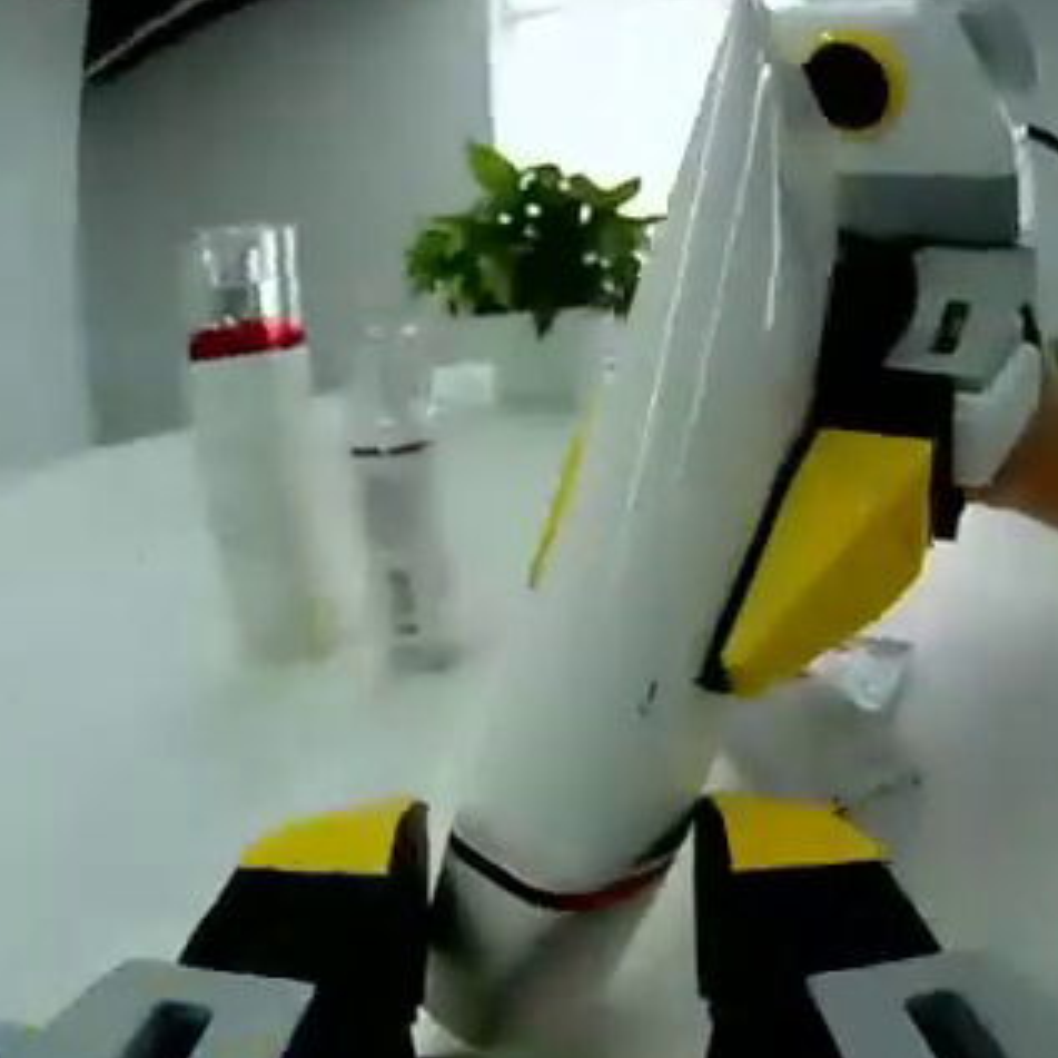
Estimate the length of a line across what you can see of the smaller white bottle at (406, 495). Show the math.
Real size ≈ 2.8 cm
Endpoints: (357, 501), (437, 492)
Size in the image = sqrt((437 - 357)^2 + (501 - 492)^2) = 81 px
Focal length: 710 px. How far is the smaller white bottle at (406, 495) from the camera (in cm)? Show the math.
Distance from the camera = focal length * real size / size in the image = 710 * 2.8 / 81 = 24.5 cm
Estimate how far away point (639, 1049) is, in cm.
9.6
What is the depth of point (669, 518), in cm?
9.2
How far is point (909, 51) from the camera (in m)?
0.128
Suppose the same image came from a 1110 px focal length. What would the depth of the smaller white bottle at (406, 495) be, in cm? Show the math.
Distance from the camera = focal length * real size / size in the image = 1110 * 2.8 / 81 = 38.4 cm
